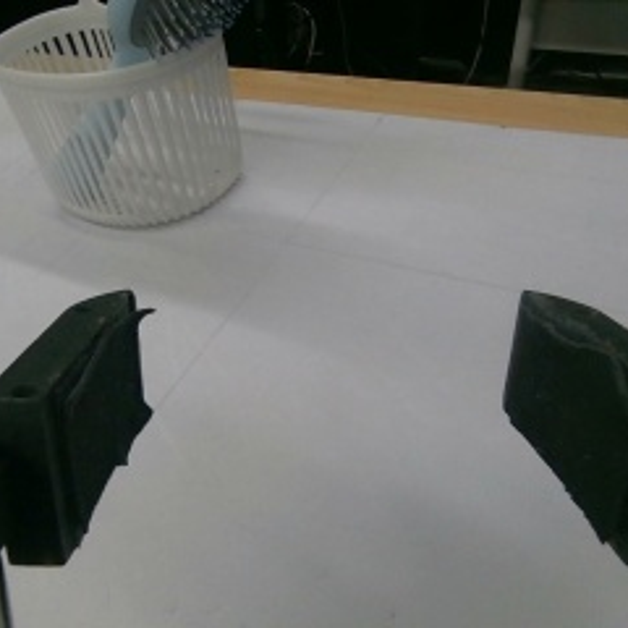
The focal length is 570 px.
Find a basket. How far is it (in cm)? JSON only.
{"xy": [126, 126], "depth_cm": 28.2}
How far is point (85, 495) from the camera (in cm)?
7.6
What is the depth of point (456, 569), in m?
0.176
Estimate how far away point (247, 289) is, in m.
0.283
